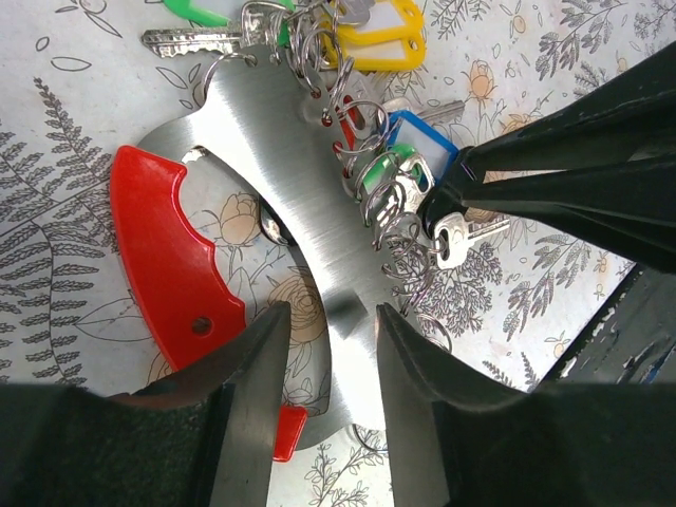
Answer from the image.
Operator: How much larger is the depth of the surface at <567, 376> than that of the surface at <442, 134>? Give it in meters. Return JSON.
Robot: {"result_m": 0.040}
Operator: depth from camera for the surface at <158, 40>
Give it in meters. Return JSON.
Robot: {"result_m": 0.132}
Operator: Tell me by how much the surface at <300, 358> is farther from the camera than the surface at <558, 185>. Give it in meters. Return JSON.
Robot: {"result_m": 0.032}
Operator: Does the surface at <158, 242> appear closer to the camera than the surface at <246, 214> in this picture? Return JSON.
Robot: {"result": true}
